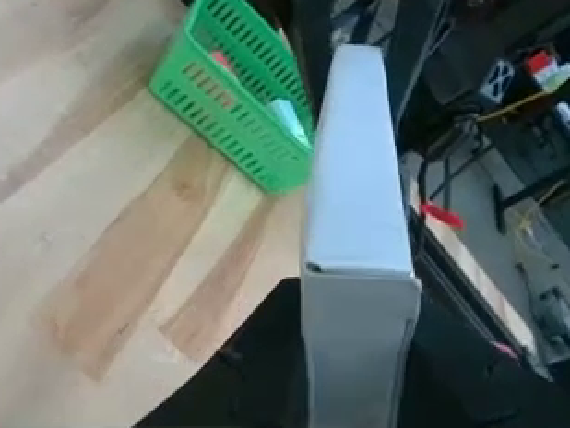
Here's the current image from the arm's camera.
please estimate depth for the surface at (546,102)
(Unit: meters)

Its depth is about 4.189 meters.

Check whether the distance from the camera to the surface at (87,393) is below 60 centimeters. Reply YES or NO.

YES

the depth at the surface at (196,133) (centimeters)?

About 42.8 centimeters.

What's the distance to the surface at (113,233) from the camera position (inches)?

The surface at (113,233) sits about 12.6 inches away.

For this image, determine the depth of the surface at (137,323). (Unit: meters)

0.305 meters.

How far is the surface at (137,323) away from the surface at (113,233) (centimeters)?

It comes to 5.1 centimeters.

